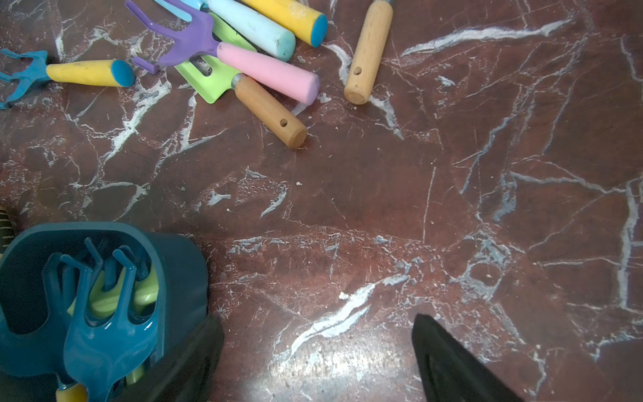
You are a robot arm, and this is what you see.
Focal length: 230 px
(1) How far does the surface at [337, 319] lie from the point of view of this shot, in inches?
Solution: 8
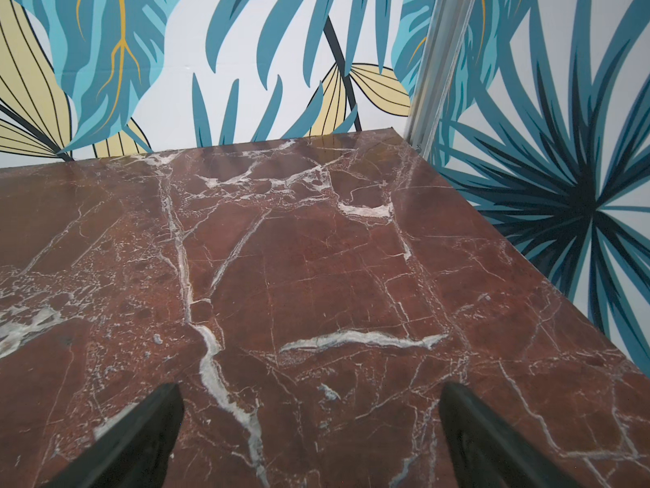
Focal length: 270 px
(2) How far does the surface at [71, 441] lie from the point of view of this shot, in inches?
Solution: 6
